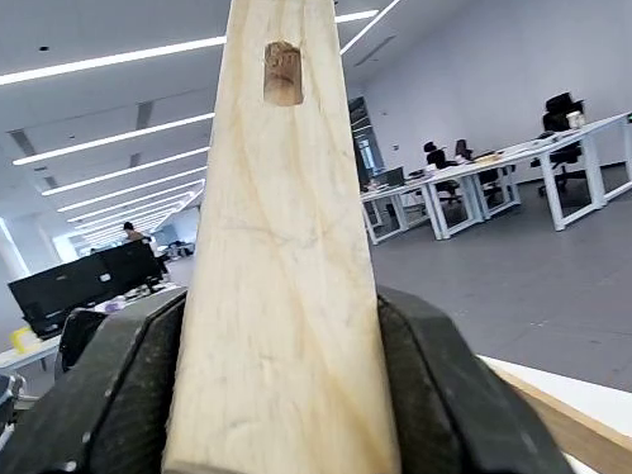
Ranking the point at (612, 392) and the point at (278, 99) by depth, the farther comes out as the point at (612, 392).
From the viewpoint of this photo, the point at (148, 337) is 6.5 cm away.
The point at (297, 461) lies at roughly 6.1 cm from the camera.
The point at (452, 401) is at a depth of 5.5 cm.
From the look of it, the point at (290, 17) is 12.1 cm from the camera.
